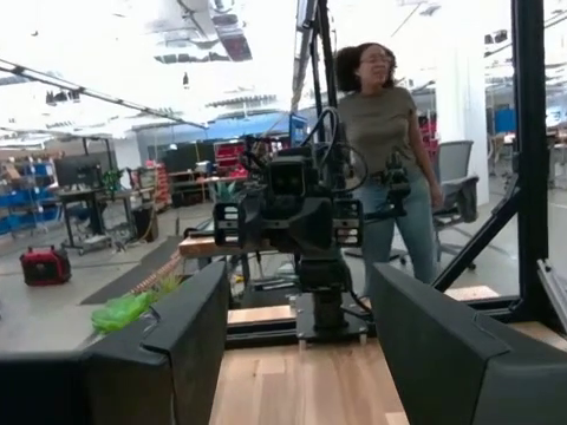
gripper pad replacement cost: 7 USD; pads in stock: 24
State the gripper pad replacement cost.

7 USD

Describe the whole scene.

A black robot arm is mounted at the edge of a wooden table, with dark gripper fingers in the foreground. Behind it, a person in an olive T-shirt and jeans stands near an office chair. The background is a large, bright workshop with desks, shelves and equipment.

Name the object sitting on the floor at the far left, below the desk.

a red and black bag

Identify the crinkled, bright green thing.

a green plastic bag

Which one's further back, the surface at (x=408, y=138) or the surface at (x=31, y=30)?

The surface at (x=31, y=30) sits farther back.

